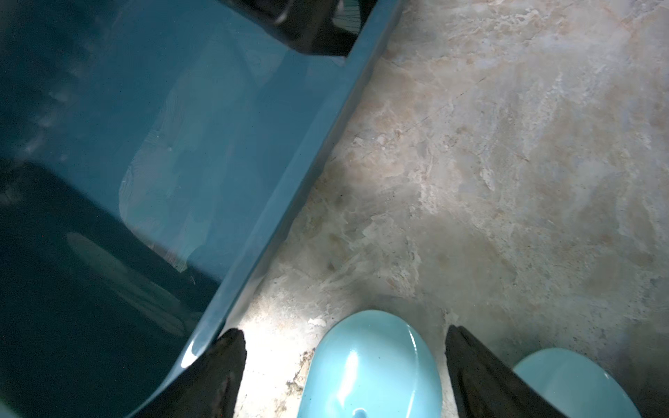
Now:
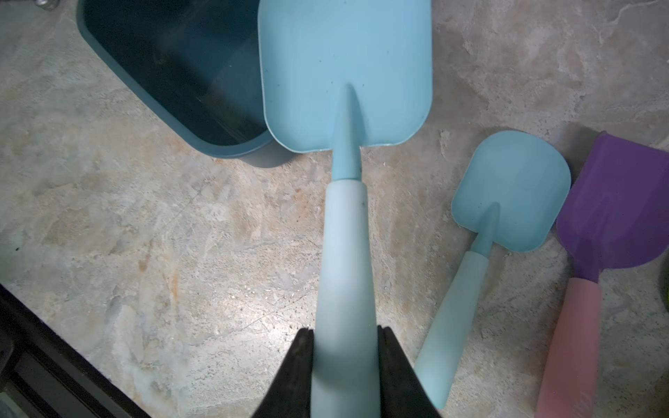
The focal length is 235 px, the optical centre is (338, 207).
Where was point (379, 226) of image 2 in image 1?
out of view
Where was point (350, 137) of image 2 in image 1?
moved
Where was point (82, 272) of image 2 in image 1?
out of view
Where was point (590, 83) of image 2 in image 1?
[663, 259]
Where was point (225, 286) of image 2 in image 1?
out of view
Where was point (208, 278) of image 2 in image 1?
out of view
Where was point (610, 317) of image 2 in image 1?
out of view
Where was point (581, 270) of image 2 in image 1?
out of view
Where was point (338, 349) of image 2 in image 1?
moved
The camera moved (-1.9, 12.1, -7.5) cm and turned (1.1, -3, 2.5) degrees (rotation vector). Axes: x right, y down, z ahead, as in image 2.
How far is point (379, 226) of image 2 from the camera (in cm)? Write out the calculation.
Match in image 1: out of view, so can't triangulate
Estimated depth ≈ 20.3 cm
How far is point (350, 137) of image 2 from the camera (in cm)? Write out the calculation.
Match in image 1: it moved, so can't triangulate
Estimated depth ≈ 11.2 cm
